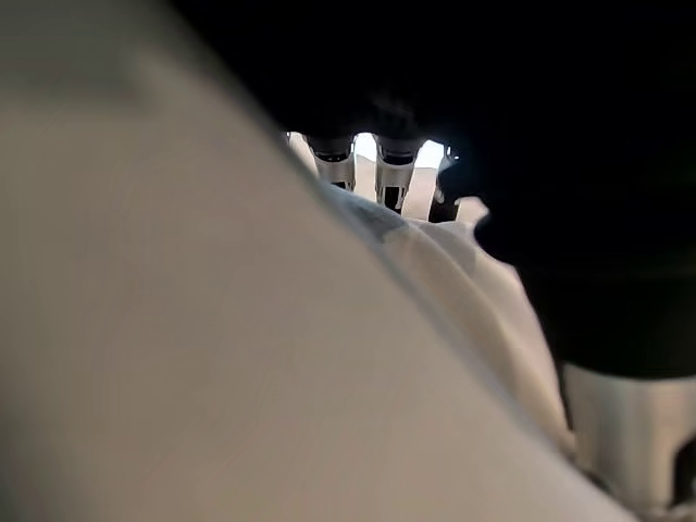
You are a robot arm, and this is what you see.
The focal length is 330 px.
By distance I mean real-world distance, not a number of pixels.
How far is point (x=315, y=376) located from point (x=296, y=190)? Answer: around 5.5 cm
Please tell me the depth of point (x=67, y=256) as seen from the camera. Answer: around 7.6 cm
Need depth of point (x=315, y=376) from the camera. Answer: around 8.3 cm
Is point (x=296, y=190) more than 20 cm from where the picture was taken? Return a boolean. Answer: false
